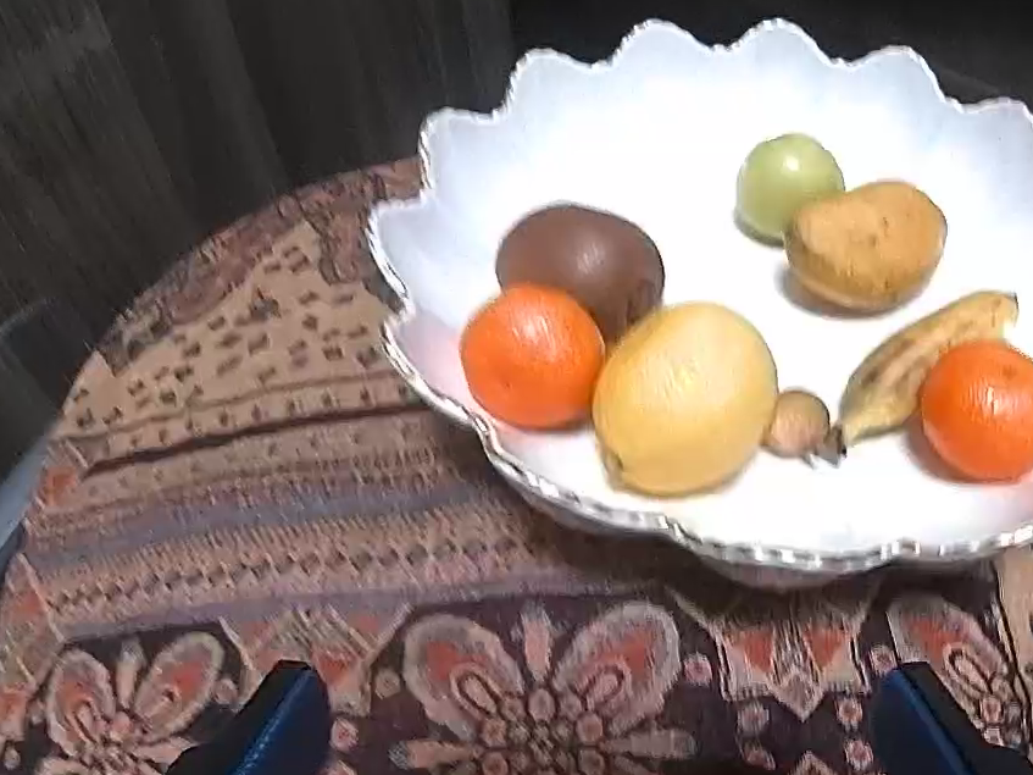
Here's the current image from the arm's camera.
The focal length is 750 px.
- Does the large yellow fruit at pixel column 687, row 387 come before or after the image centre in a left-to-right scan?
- After.
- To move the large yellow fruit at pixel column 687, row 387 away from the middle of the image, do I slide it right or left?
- Right.
